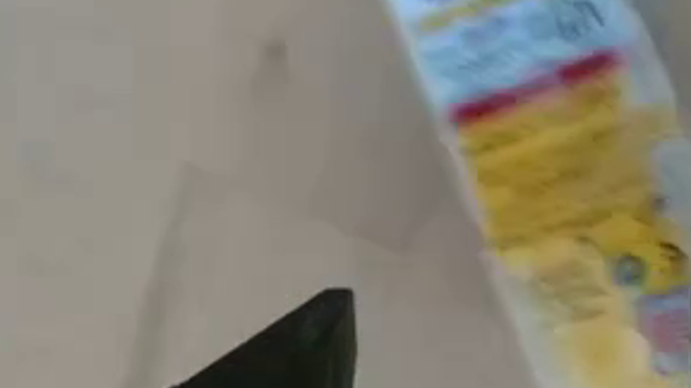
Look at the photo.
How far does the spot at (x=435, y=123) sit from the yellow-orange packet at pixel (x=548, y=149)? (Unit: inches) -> About 0.8 in.
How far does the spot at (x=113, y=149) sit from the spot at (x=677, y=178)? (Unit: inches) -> About 4.0 in.
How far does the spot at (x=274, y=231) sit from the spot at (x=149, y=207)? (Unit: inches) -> About 1.0 in.
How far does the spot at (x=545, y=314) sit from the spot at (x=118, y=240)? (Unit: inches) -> About 3.2 in.
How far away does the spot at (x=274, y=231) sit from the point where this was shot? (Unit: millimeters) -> It's 143 mm away.
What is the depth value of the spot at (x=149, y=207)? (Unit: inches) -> About 5.9 in.
